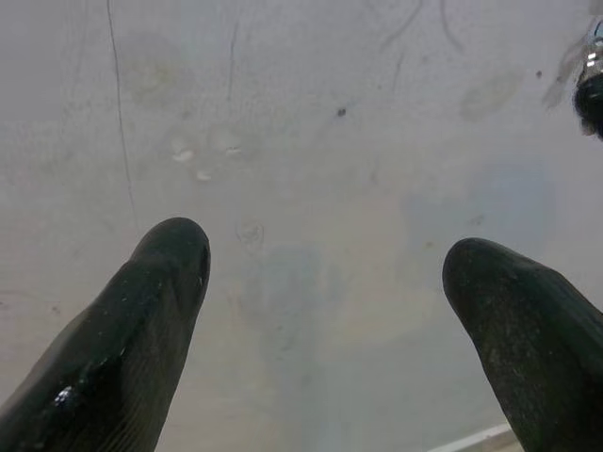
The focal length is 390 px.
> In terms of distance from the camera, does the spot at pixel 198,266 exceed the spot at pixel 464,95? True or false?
false
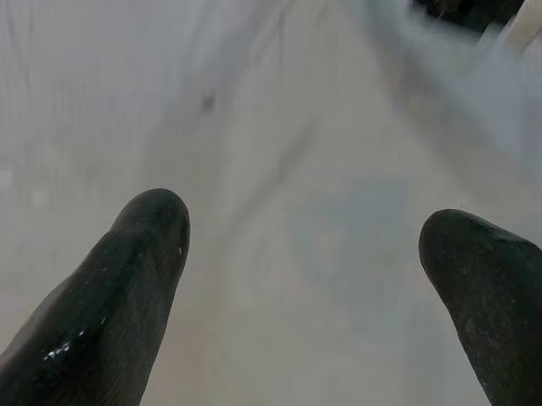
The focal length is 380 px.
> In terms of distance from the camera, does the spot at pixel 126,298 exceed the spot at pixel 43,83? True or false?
false
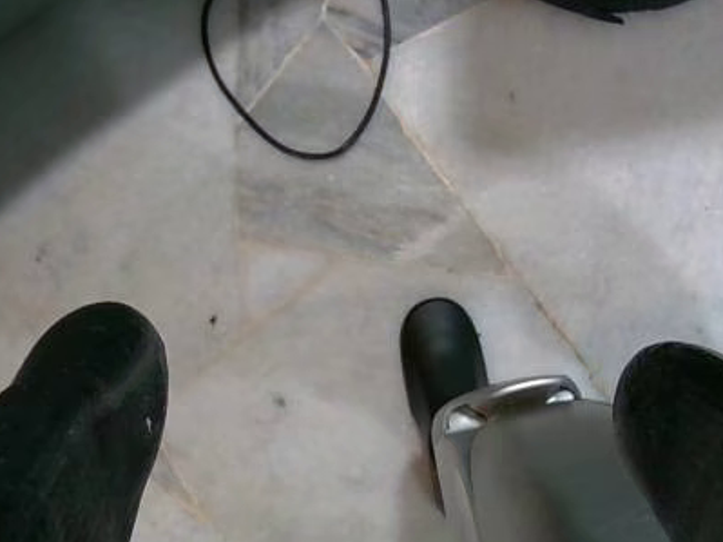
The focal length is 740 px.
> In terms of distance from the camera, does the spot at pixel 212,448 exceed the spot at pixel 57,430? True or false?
true
